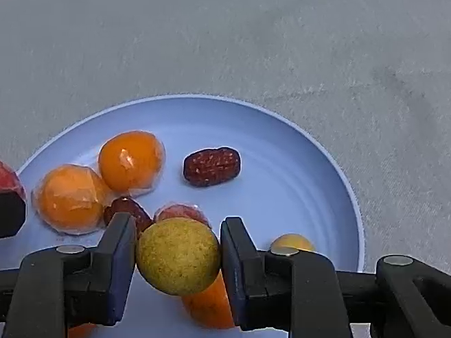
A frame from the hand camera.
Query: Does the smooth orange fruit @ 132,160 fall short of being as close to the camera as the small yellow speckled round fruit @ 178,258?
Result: yes
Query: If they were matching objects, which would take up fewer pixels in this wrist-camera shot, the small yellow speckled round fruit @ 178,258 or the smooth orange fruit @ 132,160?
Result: the smooth orange fruit
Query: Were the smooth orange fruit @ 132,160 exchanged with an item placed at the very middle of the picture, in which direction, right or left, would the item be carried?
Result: left
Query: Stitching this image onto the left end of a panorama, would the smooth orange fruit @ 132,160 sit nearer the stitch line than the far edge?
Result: no
